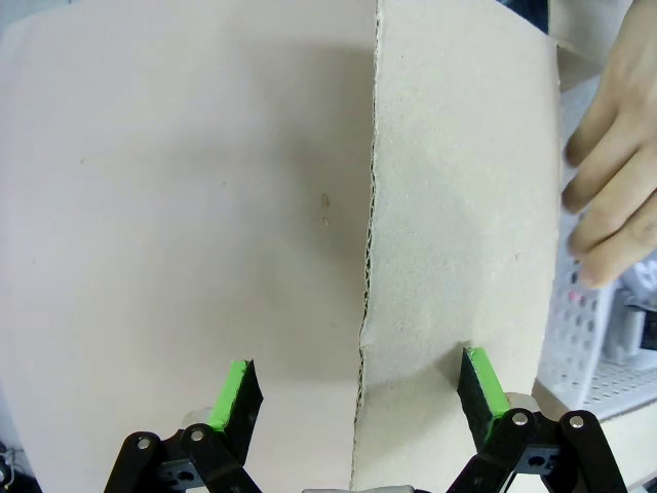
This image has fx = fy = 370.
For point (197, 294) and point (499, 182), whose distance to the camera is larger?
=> point (197, 294)
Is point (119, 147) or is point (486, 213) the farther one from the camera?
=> point (119, 147)
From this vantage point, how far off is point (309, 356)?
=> 28 cm
